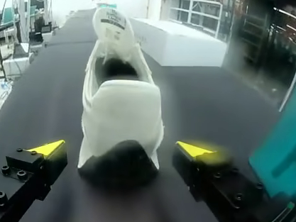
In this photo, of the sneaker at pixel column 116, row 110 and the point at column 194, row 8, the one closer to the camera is the sneaker at pixel column 116, row 110.
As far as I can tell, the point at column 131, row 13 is 391.5 cm from the camera.
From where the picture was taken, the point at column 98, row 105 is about 9.8 cm away.
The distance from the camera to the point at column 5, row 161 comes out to 12.0 cm.
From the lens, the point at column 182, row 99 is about 30.4 cm away.
